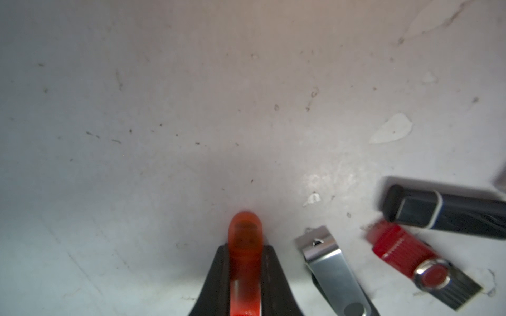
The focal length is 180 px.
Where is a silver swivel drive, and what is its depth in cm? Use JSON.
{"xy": [331, 271], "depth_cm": 8.9}
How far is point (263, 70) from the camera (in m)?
0.075
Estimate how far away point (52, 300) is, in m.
0.111
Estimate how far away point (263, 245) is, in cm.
9.6
